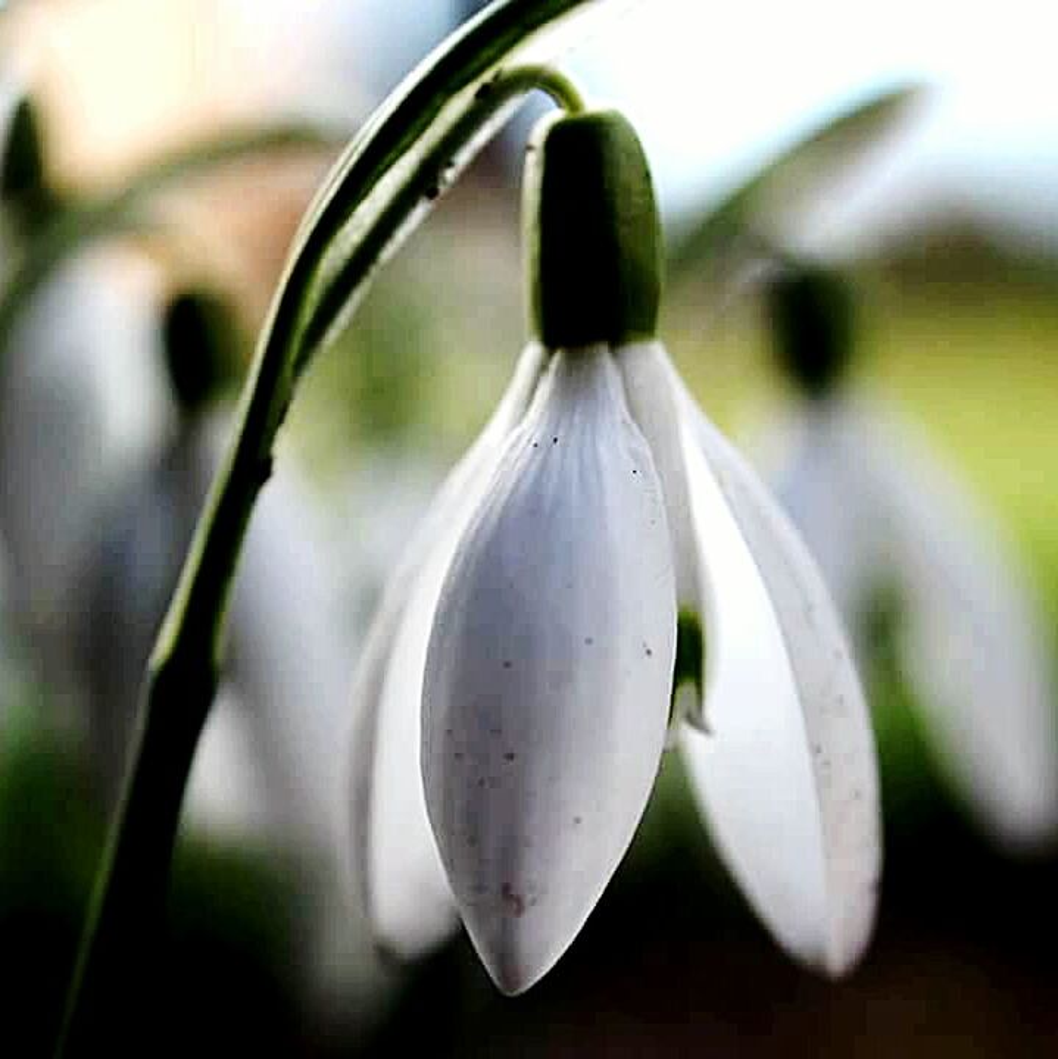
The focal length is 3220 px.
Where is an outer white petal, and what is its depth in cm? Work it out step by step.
Location: (551, 674)
Opposite edges: (511, 992), (595, 347)
Span in pixels = √((595 − 511)² + (992 − 347)²) = 650 px
Physical span ≈ 2.1 cm
Depth = focal length × physical span ÷ span in pixels = 3220 × 2.1 ÷ 650 = 10.4 cm
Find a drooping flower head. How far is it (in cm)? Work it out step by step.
Location: (601, 630)
Opposite edges: (565, 947), (589, 118)
Span in pixels = √((589 − 565)² + (947 − 118)²) = 829 px
Physical span ≈ 2.9 cm
Depth = focal length × physical span ÷ span in pixels = 3220 × 2.9 ÷ 829 = 11.3 cm
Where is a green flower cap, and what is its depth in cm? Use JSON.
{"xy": [592, 231], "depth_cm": 11.4}
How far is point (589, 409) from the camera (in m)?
0.112
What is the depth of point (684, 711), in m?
0.115
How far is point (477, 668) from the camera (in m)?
0.103
